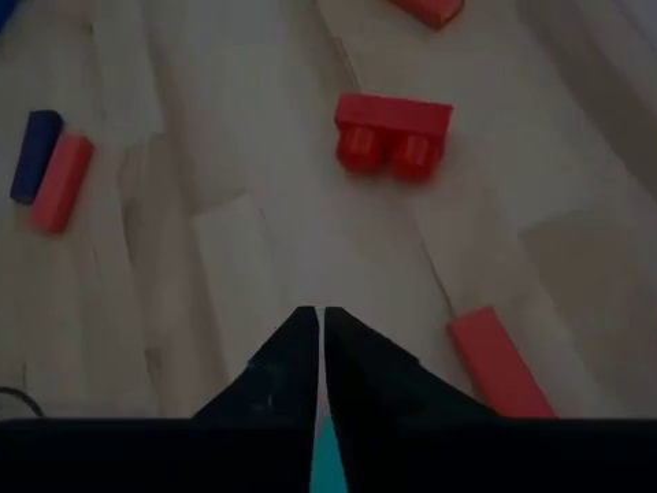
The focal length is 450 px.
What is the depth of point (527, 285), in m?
0.236
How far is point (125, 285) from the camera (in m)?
0.304
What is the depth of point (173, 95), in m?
0.344
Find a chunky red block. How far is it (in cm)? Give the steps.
Pixel: (393, 129)
Edges: (341, 132), (443, 145)
Apparent size = √((443 − 341)² + (145 − 132)²) = 103 px
Actual size ≈ 5.7 cm
Distance = focal length × actual size / apparent size = 450 × 5.7 / 103 = 24.9 cm
